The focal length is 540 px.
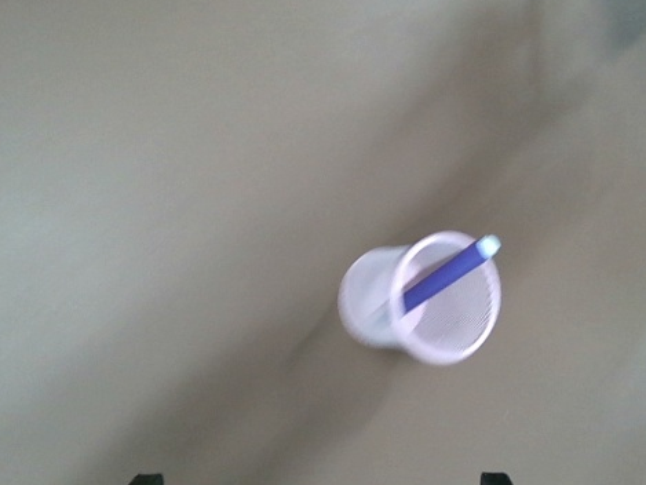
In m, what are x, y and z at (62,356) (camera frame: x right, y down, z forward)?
(-0.176, 0.077, 0.367)

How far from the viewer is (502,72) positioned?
1.734 ft

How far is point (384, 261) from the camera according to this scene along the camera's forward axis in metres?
0.40

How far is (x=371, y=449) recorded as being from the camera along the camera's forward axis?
17.44 inches

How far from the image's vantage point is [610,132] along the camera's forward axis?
57.9 centimetres

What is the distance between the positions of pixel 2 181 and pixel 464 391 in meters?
0.40

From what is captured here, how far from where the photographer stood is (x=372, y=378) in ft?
1.48

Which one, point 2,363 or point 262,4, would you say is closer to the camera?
point 2,363

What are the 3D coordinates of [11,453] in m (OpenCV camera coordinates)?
(-0.203, 0.139, 0.350)

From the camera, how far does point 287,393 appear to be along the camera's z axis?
42.1cm

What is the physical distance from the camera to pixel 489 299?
16.04 inches

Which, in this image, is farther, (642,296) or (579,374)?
(642,296)

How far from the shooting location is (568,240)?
1.781 ft

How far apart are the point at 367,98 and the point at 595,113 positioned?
28.0cm

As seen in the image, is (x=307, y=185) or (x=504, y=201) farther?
(x=504, y=201)

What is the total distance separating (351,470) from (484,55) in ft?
1.33

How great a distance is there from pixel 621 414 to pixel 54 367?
1.810 ft
